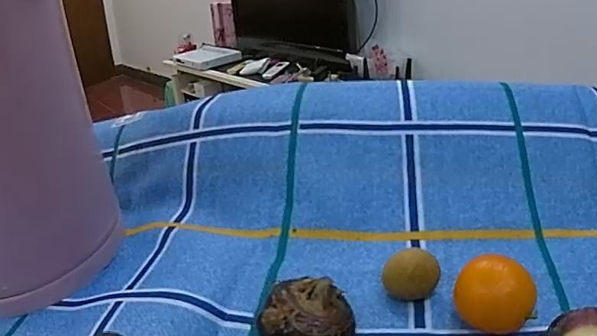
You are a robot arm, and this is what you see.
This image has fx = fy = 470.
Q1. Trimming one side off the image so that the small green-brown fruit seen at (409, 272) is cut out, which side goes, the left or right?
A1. Right.

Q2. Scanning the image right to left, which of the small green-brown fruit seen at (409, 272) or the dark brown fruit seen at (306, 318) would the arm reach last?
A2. The dark brown fruit.

